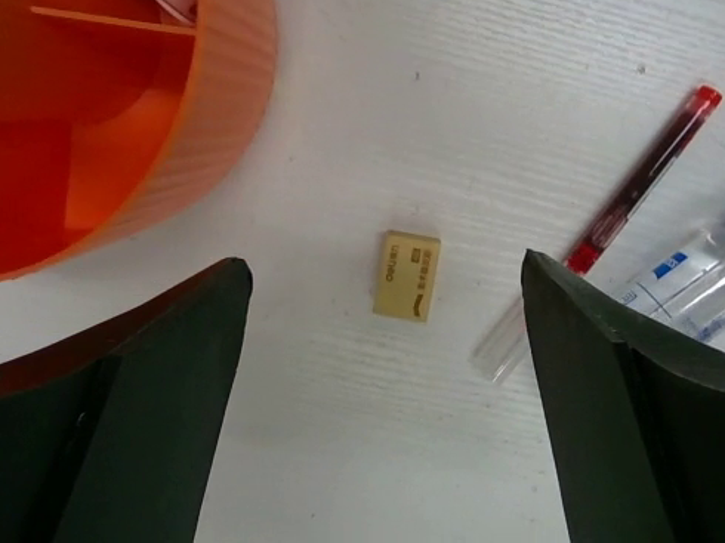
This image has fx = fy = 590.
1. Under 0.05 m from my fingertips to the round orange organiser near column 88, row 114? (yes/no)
no
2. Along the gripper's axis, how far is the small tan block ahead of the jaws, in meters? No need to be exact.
0.05 m
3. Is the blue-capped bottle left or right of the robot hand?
right
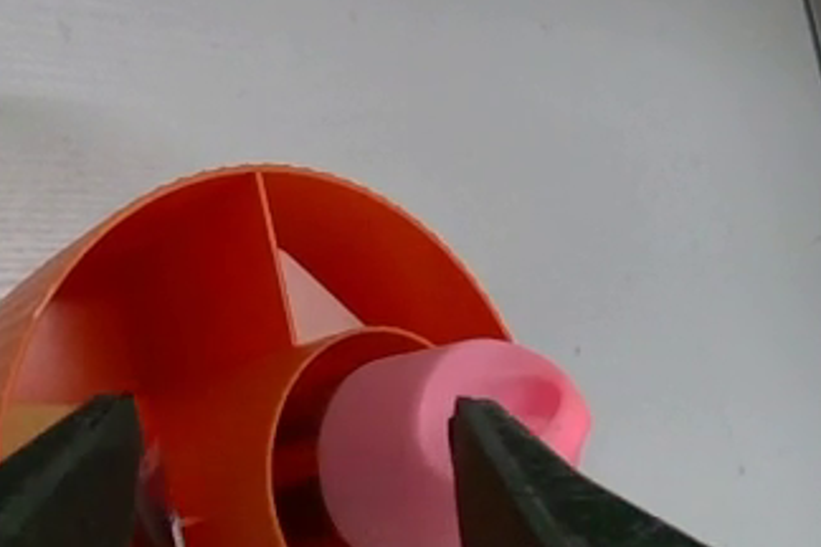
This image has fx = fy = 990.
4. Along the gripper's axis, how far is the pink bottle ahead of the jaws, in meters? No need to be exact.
0.01 m
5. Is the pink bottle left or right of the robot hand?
right
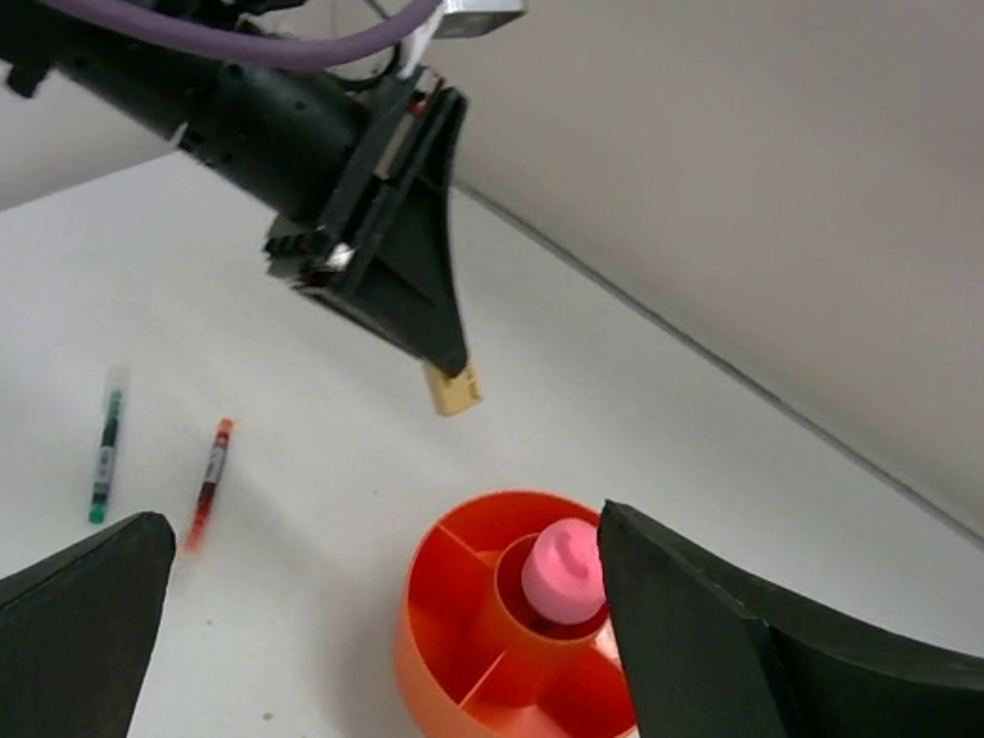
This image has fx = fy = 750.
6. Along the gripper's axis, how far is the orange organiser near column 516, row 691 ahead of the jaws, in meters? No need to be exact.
0.07 m
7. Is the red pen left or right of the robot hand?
left
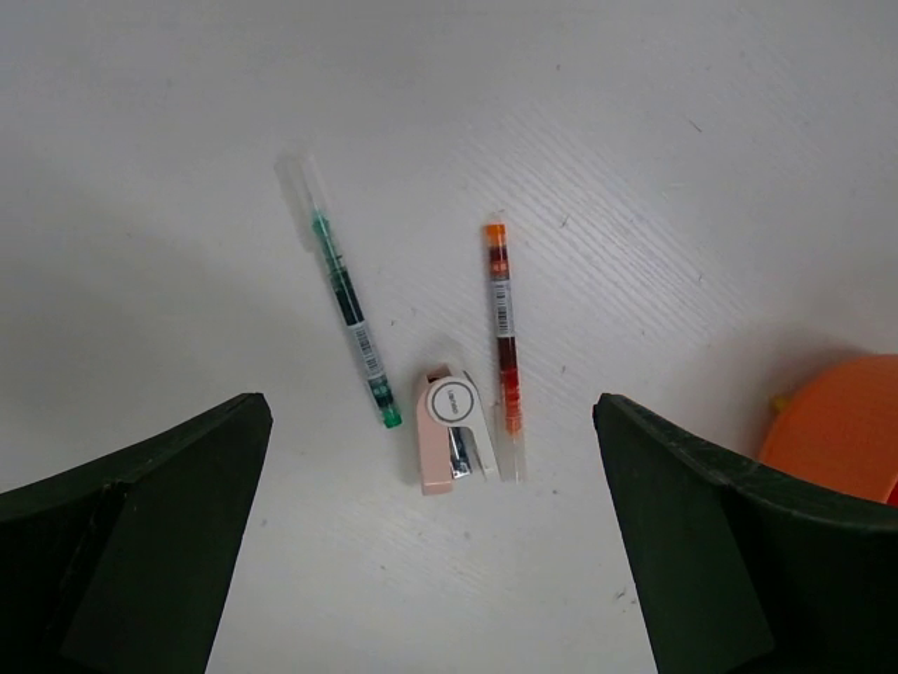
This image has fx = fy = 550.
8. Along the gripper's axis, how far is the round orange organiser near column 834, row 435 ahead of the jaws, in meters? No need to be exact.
0.06 m
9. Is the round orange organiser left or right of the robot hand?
right
